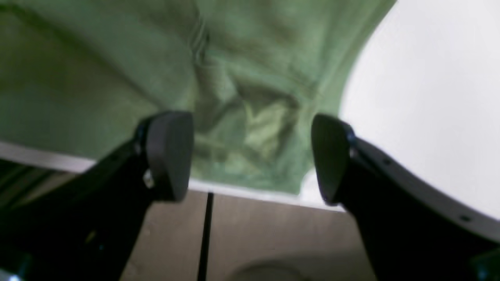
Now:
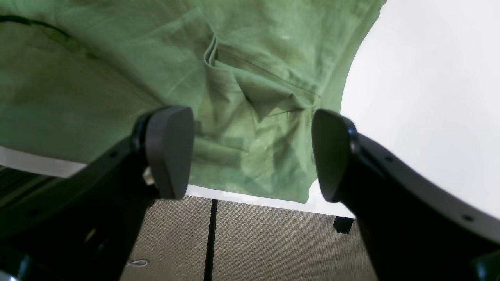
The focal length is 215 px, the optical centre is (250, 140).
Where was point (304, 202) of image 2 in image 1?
[297, 193]
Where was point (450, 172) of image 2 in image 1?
[449, 170]
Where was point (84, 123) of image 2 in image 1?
[69, 114]
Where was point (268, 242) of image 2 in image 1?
[264, 214]
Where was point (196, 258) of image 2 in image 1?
[195, 226]
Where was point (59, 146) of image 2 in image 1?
[45, 137]
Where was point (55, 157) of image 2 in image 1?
[43, 148]
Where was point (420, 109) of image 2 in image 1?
[427, 106]
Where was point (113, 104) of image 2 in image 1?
[99, 95]
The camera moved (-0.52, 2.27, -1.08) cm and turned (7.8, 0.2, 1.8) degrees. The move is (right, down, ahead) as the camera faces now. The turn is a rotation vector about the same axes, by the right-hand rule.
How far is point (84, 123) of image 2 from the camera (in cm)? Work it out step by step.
Match in image 1: (69, 114)
Lens distortion: small
With the camera's turn undone = (69, 114) rotated by (-7.8, -0.2, -1.8) degrees = (68, 149)
Shift in y = 149 - 123 = 26 px
Pixels from centre = 149 - 140 = 9 px
Depth = (focal length · move down - pixels from centre · move ahead) / shift = (215 · 2.27 - 9 · (-1.08)) / 26 = (488.05 - (-9.72)) / 26 = 497.77 / 26 = 19.1 cm
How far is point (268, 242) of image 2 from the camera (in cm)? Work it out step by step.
Match in image 1: (264, 214)
Lens distortion: small
With the camera's turn undone = (264, 214) rotated by (-7.8, -0.2, -1.8) degrees = (267, 248)
Shift in y = 248 - 242 = 6 px, too small to triangulate
Estimated depth ≈ 105.3 cm
